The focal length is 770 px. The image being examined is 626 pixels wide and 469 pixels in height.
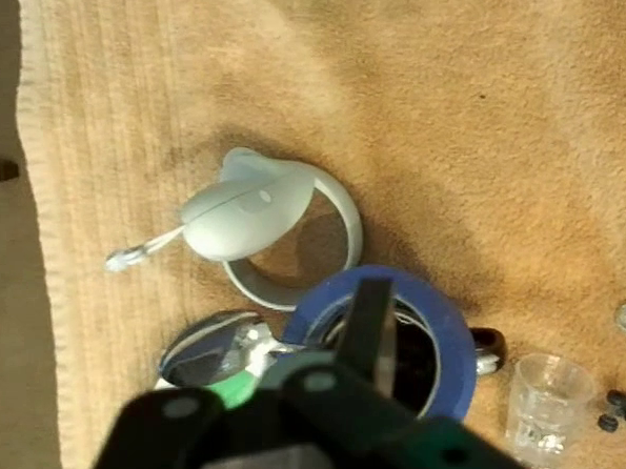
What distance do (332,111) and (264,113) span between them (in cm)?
4.5

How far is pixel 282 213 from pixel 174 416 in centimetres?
33.8

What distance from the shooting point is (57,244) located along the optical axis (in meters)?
0.565

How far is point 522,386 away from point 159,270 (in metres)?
0.253

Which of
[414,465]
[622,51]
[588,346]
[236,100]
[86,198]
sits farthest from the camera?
[86,198]

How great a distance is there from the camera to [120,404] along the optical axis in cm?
57.2

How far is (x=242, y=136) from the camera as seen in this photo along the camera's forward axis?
0.514 m

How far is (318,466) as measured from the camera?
0.115m

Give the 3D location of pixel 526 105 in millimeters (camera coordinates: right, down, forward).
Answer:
(131, -80, 460)

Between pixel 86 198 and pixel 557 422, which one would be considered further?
pixel 86 198

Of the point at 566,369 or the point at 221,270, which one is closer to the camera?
the point at 566,369

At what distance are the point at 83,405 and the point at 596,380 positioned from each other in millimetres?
354

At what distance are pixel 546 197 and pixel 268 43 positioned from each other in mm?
200

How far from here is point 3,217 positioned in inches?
59.11

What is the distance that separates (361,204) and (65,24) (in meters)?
0.224

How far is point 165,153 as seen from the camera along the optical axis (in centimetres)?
53.1

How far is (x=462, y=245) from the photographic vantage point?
1.590 feet

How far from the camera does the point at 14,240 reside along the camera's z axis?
1.503m

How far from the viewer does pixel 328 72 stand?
485 millimetres

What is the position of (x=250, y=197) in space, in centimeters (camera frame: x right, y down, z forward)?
(-3.2, -2.0, 42.8)

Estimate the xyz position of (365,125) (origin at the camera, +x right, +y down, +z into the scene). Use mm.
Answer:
(33, -69, 486)

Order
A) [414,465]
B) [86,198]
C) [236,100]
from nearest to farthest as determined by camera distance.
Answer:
[414,465], [236,100], [86,198]

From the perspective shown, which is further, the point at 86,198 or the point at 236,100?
the point at 86,198
